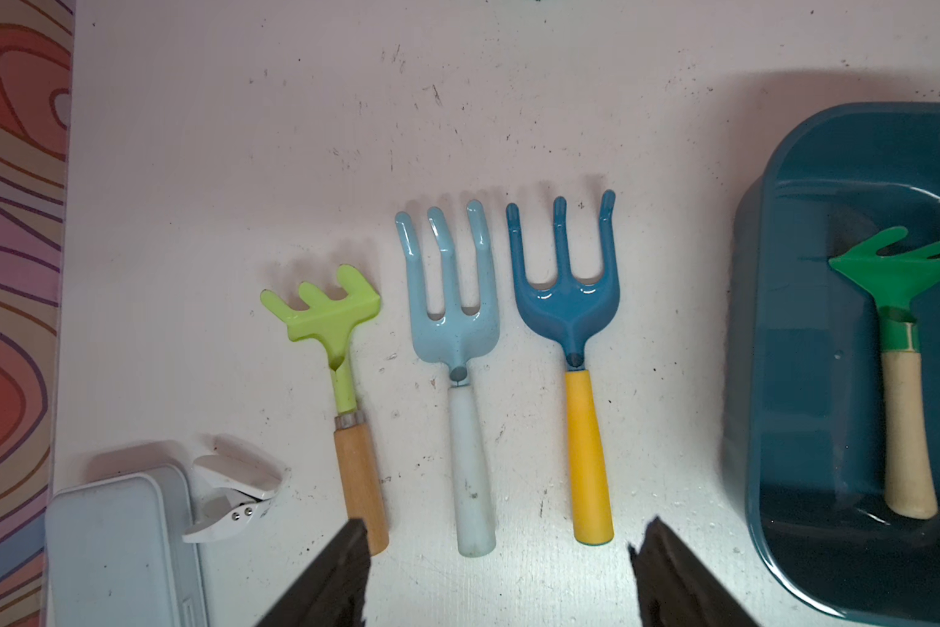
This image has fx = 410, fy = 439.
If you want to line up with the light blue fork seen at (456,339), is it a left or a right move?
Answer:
left
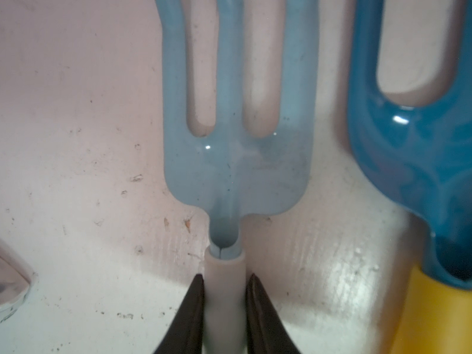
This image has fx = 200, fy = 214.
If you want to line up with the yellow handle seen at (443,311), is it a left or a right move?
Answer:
right
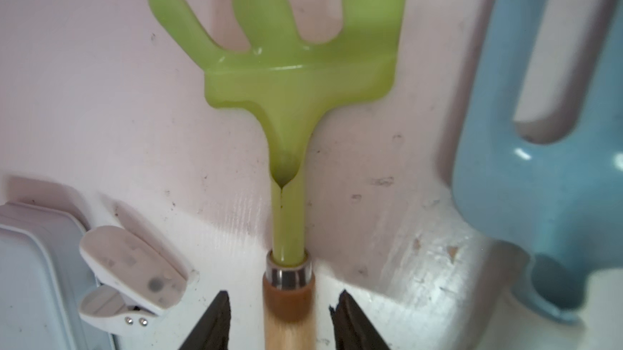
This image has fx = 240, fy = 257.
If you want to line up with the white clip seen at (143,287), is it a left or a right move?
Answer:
left
